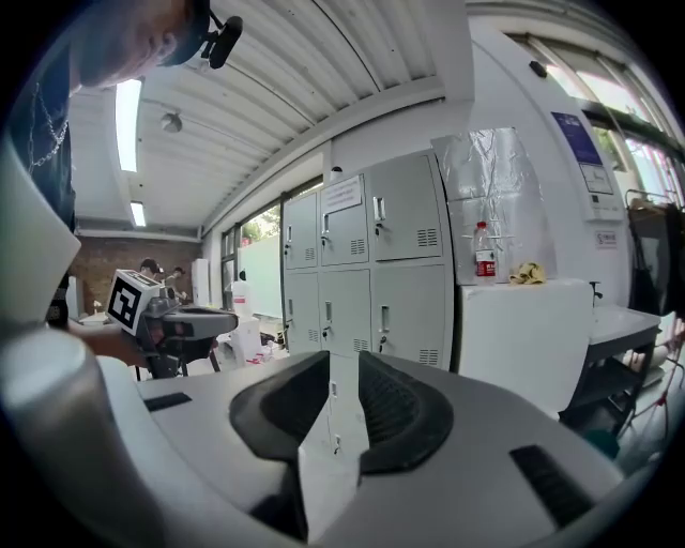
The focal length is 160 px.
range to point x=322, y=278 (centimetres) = 82.6
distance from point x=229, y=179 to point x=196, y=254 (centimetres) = 308.9
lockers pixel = x=364, y=268
